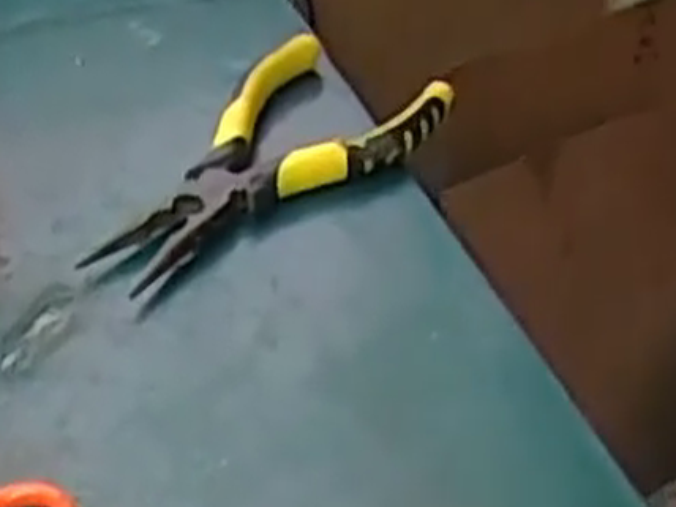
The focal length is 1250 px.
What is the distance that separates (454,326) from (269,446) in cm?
7.6

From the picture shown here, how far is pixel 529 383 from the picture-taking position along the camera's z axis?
0.389 meters

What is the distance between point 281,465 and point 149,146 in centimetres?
16.0

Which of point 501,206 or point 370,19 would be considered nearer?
point 370,19

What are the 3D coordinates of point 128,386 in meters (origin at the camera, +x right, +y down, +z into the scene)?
(-0.066, 0.042, 0.398)

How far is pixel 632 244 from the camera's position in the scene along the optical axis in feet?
3.402

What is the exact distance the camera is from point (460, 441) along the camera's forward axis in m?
0.379

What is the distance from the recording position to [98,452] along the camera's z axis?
0.380 meters

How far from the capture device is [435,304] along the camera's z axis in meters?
0.422

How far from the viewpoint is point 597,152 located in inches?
37.11

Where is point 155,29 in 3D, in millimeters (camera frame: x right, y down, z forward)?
(-77, -95, 534)

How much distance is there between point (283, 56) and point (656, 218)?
0.615m

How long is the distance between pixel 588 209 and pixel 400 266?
0.570 meters

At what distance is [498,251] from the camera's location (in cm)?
98.1

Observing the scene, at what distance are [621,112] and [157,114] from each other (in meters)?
0.518

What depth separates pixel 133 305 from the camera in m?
0.419

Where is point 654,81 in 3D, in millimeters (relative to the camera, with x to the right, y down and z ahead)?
(235, -127, 911)

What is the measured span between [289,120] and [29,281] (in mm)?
127

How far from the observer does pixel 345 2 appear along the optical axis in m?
0.825
